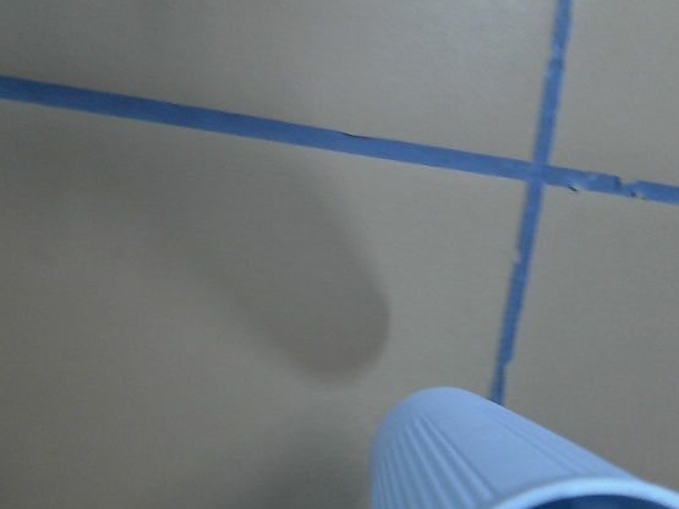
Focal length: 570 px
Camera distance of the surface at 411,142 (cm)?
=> 27.4 centimeters
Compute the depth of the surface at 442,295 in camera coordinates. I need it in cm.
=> 28.2 centimeters
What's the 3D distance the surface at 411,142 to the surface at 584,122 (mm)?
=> 92 millimeters
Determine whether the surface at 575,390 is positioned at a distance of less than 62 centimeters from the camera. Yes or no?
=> Yes
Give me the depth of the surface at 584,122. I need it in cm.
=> 28.9 centimeters
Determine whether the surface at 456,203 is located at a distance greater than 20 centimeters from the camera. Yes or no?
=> Yes
